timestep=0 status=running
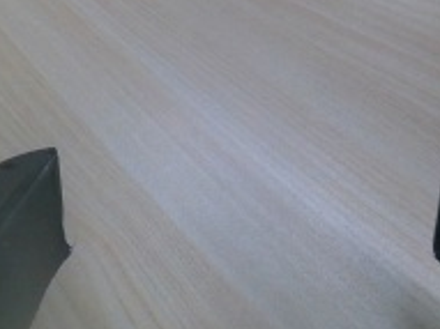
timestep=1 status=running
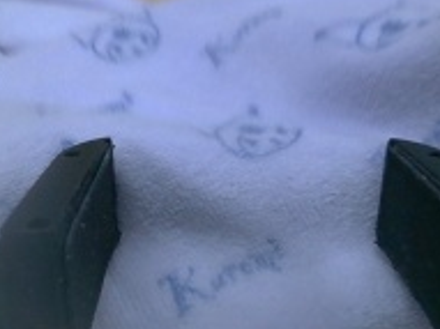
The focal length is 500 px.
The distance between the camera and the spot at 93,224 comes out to 3 inches.
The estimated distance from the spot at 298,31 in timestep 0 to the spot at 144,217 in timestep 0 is 4 inches.
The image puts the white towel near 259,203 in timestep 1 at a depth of 4 inches.
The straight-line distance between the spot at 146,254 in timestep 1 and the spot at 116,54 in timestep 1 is 4 inches.
